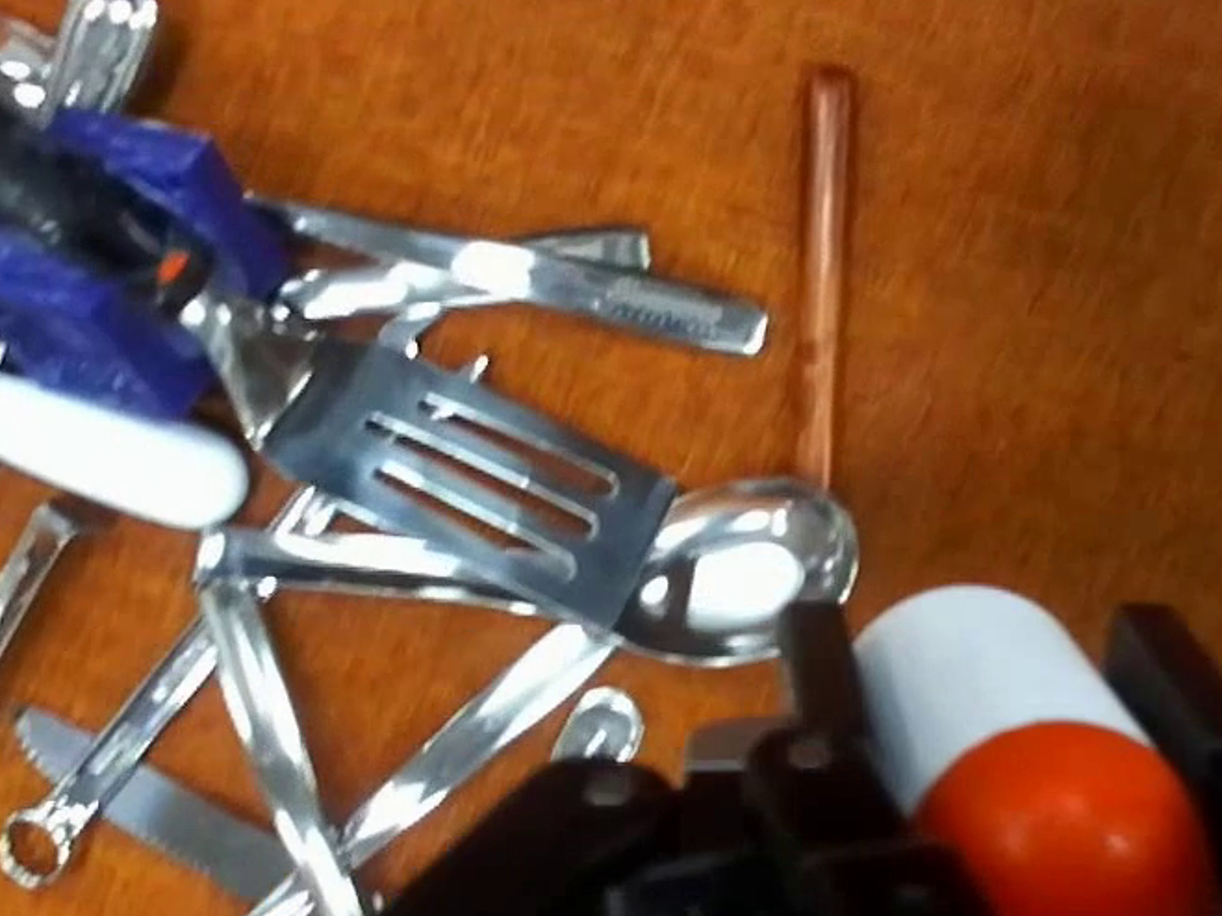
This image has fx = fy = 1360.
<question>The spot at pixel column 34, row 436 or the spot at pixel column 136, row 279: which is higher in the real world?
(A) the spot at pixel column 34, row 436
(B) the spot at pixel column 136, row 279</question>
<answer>(B) the spot at pixel column 136, row 279</answer>
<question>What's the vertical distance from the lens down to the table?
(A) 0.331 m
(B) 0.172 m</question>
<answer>(A) 0.331 m</answer>
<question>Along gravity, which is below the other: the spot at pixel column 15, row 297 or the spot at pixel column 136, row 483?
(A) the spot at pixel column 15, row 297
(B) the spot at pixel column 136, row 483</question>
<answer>(B) the spot at pixel column 136, row 483</answer>
